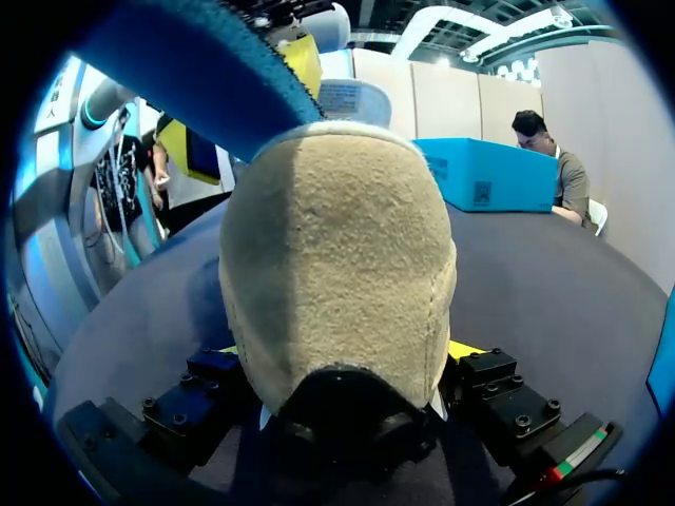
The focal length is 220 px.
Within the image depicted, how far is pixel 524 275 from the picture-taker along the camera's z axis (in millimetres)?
185

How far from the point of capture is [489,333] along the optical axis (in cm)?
13.2

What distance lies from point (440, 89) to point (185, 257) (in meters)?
2.545

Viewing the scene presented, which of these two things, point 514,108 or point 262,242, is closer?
point 262,242

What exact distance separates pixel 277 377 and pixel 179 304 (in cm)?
20.7

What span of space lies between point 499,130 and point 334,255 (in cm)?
279.7

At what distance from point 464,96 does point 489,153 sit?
229.5 cm

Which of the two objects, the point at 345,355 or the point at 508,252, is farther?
the point at 508,252

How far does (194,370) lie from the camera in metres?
0.064

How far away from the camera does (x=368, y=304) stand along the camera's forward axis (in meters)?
0.055

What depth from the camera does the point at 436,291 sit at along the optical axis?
60mm

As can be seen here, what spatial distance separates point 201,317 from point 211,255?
0.150 metres

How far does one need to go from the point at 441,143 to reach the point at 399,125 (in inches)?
69.29

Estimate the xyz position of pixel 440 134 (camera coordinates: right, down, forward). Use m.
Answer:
(0.912, -1.296, 1.915)

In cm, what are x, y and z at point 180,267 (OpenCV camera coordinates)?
(-25.5, 1.2, 25.9)

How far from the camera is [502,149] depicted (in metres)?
0.315

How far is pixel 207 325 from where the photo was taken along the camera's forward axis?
15.7 cm

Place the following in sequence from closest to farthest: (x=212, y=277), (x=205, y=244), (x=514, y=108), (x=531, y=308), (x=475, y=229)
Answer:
(x=531, y=308)
(x=212, y=277)
(x=475, y=229)
(x=205, y=244)
(x=514, y=108)

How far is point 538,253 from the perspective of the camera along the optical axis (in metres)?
0.223

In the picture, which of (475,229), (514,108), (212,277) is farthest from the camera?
(514,108)

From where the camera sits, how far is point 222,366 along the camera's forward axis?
6.7 cm

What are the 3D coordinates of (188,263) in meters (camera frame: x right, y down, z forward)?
(-0.247, 0.006, 0.269)
